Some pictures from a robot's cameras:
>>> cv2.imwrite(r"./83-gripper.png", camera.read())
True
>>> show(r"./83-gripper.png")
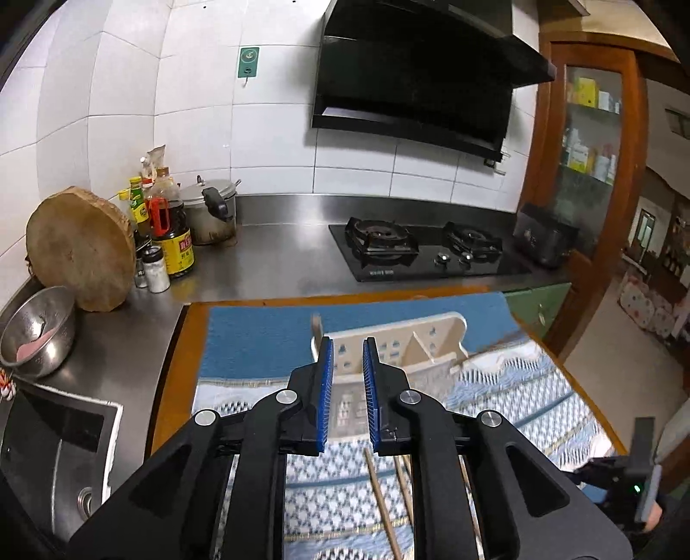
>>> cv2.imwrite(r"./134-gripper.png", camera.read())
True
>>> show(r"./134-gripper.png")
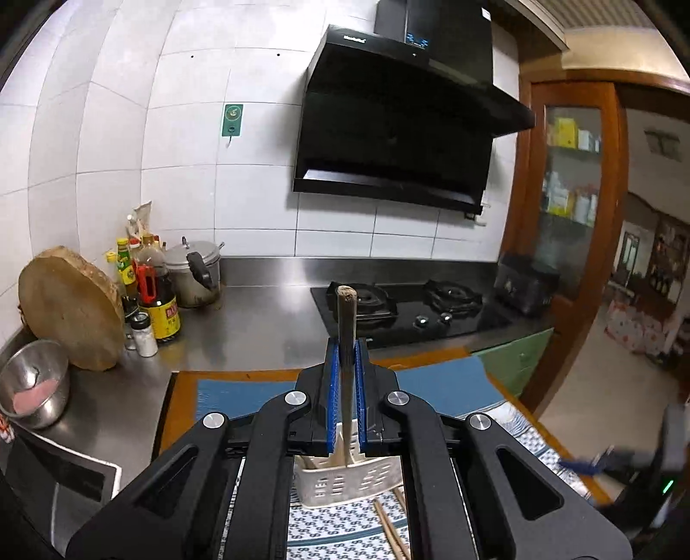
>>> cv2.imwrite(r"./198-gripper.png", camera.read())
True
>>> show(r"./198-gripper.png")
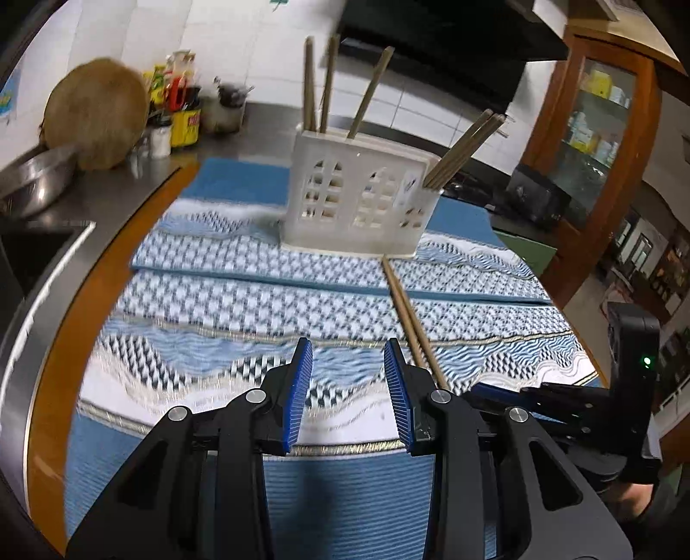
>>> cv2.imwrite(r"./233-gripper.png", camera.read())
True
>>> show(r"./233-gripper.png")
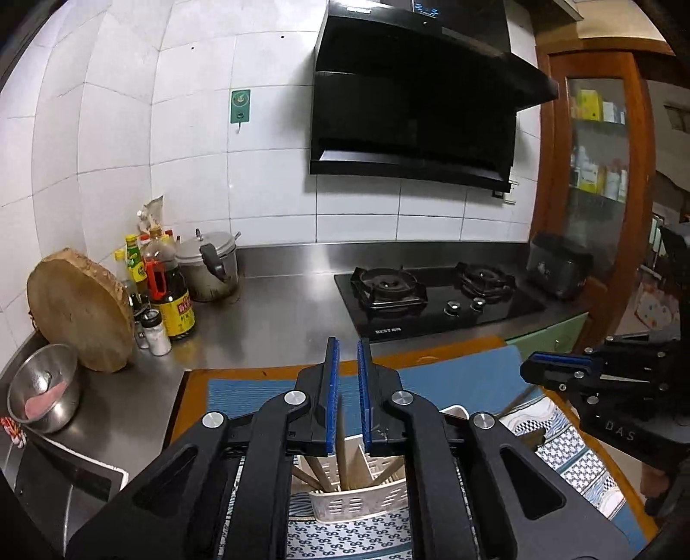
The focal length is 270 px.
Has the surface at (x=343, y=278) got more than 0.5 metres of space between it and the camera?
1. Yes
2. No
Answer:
1.
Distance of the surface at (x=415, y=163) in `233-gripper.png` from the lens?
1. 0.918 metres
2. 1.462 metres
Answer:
1.
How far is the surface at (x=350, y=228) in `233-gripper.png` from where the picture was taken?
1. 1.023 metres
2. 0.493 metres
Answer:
1.
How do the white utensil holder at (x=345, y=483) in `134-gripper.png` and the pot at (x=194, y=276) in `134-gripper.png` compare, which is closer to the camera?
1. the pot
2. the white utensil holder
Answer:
2.
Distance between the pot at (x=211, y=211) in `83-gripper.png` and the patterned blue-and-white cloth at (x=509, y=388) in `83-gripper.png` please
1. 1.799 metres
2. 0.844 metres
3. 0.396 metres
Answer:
2.
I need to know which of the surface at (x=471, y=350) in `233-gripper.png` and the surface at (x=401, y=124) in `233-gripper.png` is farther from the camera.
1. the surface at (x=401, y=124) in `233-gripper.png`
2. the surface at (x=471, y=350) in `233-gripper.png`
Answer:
1.
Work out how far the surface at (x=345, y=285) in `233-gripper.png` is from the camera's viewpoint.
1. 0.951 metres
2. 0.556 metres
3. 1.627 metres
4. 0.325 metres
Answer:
1.
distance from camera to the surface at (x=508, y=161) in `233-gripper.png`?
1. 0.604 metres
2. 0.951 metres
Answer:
2.
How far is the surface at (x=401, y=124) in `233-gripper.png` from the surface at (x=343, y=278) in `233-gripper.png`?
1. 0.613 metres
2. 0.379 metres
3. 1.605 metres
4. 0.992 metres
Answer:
1.
